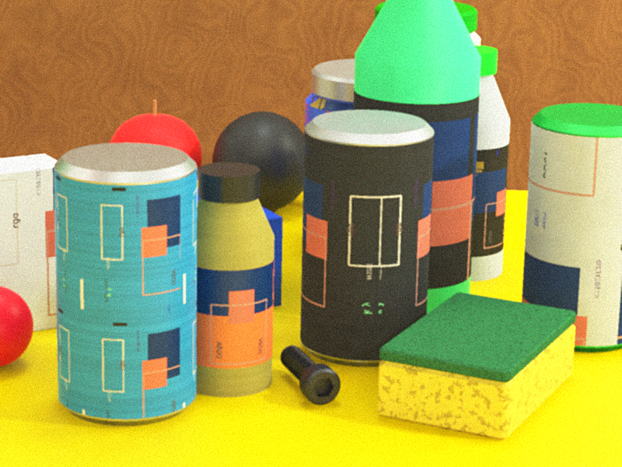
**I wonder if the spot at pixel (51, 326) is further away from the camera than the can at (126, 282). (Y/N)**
Y.

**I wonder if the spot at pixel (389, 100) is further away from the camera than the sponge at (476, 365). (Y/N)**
Y.

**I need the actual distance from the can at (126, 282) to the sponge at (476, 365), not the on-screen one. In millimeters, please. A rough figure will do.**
Around 165 millimeters.

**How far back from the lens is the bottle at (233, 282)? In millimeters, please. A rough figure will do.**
Around 870 millimeters.

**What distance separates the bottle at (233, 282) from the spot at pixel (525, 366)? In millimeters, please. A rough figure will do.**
Around 144 millimeters.

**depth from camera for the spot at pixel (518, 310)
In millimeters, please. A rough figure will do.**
Around 914 millimeters.

